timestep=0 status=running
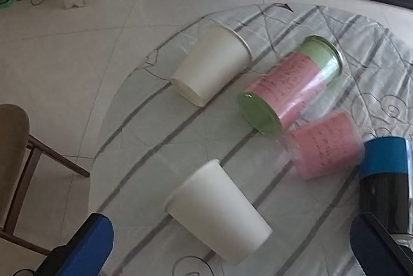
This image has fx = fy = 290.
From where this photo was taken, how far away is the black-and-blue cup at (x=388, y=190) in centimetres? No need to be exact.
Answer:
25
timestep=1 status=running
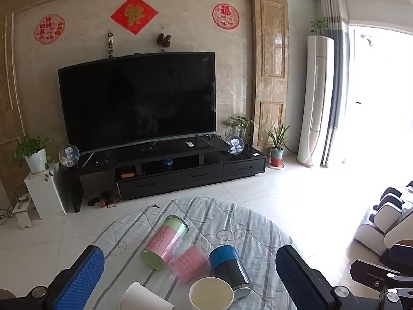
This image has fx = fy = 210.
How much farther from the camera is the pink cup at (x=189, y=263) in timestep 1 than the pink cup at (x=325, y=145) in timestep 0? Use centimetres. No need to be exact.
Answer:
14
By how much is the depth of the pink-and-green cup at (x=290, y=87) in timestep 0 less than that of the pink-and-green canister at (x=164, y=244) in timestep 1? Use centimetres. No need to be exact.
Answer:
15
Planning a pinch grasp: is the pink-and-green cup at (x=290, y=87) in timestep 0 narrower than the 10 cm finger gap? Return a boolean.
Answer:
true
